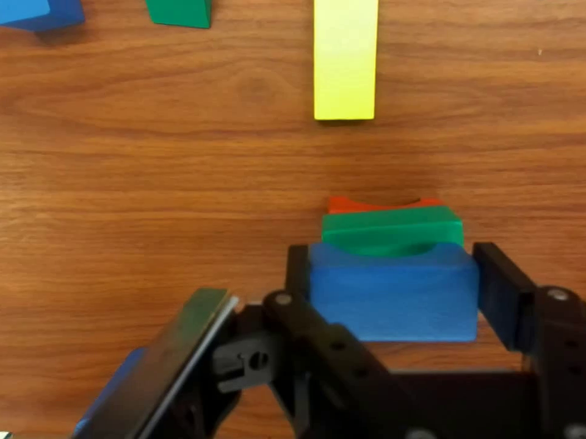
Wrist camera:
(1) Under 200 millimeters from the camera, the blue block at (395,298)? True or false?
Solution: true
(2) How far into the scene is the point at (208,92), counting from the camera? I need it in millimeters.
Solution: 243 millimeters
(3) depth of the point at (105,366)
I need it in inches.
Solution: 11.8 inches
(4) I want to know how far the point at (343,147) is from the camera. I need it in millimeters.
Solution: 244 millimeters
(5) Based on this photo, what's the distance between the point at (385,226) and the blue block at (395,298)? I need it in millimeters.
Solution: 32 millimeters
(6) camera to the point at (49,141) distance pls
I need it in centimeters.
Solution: 26.0 centimeters
